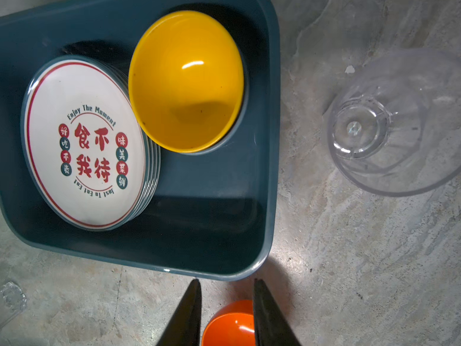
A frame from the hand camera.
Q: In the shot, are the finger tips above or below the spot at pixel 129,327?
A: Above
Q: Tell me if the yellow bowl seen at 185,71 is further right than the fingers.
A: No
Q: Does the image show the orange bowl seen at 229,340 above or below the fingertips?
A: Below
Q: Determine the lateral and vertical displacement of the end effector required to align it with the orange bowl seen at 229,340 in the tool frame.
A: Right: 0.2 in and down: 8.3 in
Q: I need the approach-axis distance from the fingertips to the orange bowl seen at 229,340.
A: Around 3.2 in
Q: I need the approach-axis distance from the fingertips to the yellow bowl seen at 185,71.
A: Around 6.4 in
